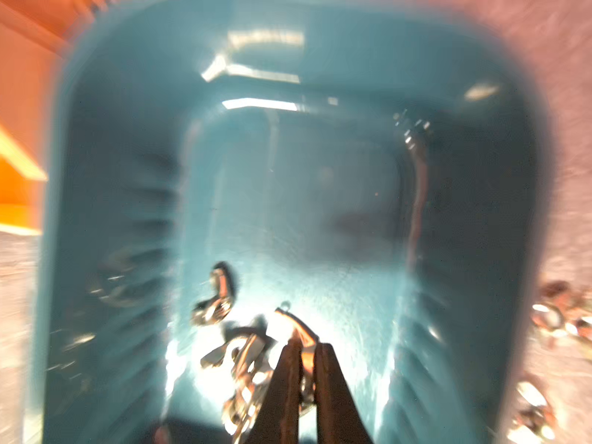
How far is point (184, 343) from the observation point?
15.6 centimetres

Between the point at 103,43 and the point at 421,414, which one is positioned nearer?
the point at 103,43

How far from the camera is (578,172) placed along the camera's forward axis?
13.2 cm

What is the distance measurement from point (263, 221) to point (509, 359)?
0.12 m

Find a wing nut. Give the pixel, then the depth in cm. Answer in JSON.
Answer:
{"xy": [293, 323], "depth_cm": 14.9}

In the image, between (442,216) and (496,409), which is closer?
(496,409)

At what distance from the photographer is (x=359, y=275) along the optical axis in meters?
0.15

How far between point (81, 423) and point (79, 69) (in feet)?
0.44

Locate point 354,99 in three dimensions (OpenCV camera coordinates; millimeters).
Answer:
(31, -61, 130)

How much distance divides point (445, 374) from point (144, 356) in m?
0.15

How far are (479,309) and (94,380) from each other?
165mm

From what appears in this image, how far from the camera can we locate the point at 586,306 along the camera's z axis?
13.5 cm

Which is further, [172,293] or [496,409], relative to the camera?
[172,293]

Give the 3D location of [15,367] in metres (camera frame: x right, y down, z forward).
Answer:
(-0.187, 0.090, 0.175)

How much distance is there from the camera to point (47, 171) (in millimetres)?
90

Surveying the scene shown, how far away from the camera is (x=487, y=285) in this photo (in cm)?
8.9

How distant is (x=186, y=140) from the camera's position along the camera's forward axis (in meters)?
0.14

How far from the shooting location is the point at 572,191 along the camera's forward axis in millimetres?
133
